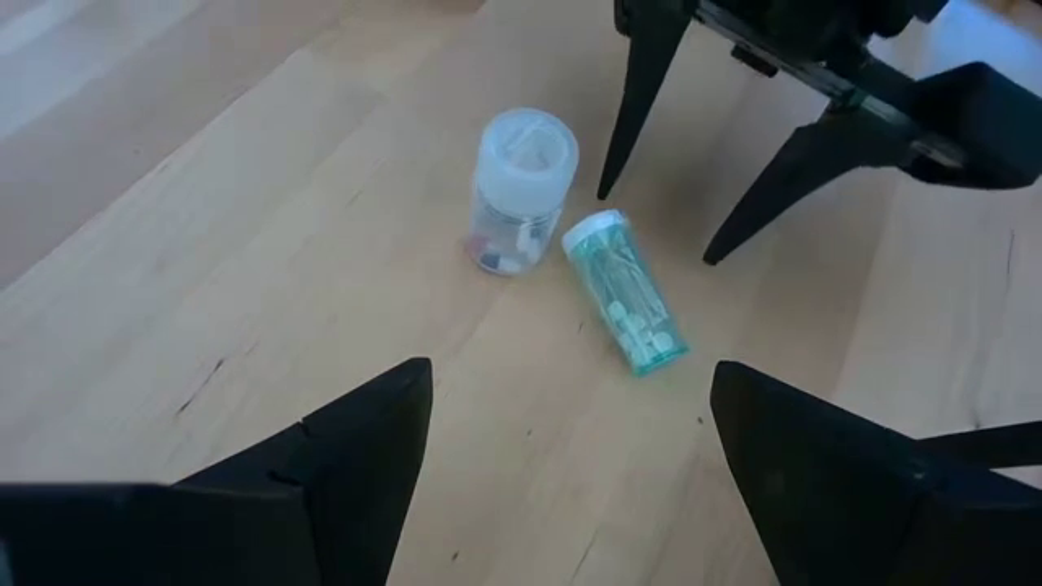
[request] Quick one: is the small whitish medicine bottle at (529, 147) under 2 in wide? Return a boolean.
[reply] true
